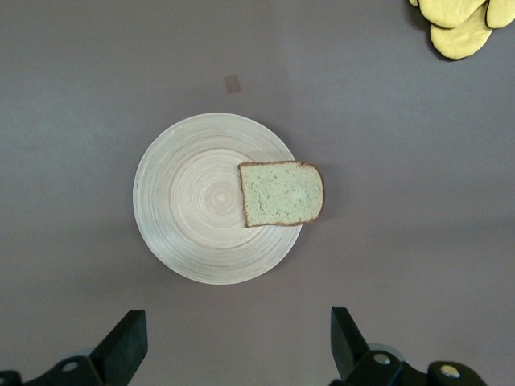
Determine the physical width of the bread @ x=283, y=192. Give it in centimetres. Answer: 13.9 cm
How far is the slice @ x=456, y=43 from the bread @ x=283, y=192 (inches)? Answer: 15.1 in
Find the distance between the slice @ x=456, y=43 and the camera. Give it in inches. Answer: 20.4 in
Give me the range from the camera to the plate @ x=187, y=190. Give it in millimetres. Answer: 569 mm
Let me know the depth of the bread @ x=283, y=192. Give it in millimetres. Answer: 526 mm
